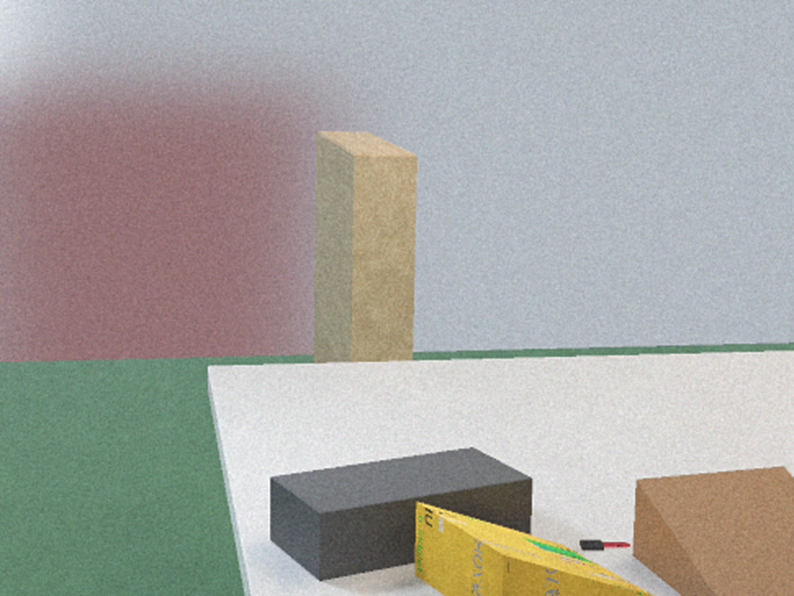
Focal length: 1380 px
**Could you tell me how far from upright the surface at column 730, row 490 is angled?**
About 72°.

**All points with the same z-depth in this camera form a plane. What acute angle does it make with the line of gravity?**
About 11°.

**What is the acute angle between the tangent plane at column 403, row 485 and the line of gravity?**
About 90°.

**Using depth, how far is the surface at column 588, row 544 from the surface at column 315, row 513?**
About 23.2 centimetres.

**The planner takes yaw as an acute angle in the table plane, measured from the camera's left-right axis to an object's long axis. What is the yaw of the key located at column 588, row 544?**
About 1°.

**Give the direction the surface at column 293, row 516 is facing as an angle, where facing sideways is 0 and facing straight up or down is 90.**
About 0°.

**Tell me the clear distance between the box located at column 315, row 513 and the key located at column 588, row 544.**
About 4.0 centimetres.

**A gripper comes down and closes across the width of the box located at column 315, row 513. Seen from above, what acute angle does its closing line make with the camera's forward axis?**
About 28°.

